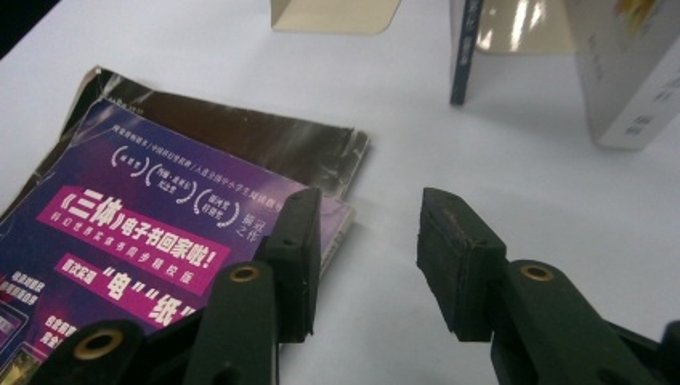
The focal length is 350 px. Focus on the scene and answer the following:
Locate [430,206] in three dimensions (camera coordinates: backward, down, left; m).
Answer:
(-0.091, 0.003, -0.024)

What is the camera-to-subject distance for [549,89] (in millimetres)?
165

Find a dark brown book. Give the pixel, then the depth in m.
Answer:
(265,137), 0.194 m

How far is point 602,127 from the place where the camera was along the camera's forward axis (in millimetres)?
140

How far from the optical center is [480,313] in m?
0.073

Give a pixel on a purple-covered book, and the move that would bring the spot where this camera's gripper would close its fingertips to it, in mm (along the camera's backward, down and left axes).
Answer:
(121,241), offset (-64, 18, 120)

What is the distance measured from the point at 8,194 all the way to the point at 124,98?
10.9cm

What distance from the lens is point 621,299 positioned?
12.0cm

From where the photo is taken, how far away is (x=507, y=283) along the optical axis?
0.066 metres

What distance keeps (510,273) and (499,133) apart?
0.111 metres

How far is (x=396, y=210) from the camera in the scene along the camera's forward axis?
0.517 feet

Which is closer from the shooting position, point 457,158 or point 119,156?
point 457,158

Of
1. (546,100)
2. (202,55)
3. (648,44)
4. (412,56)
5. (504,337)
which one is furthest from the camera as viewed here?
(202,55)

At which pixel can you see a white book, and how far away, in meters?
[626, 72], 0.124 meters

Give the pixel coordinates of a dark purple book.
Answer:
(239, 236)

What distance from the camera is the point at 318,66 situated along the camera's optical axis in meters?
0.217

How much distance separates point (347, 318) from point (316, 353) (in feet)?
0.060

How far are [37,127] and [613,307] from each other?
0.382 meters

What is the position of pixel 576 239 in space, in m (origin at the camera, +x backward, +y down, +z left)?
(-0.132, 0.018, -0.090)

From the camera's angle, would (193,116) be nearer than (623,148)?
No

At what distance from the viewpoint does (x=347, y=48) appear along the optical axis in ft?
0.711

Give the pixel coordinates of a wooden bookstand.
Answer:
[334,15]
